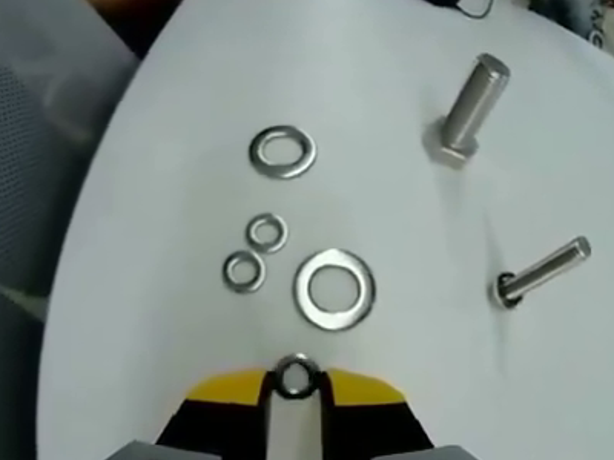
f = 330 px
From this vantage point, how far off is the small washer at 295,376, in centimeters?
12.4 centimeters
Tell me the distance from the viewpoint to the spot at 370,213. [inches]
6.3 inches
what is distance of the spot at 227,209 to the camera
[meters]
0.156 meters
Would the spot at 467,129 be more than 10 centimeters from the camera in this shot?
Yes
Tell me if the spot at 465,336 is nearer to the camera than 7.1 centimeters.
No
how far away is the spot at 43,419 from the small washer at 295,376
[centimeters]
13.0 centimeters
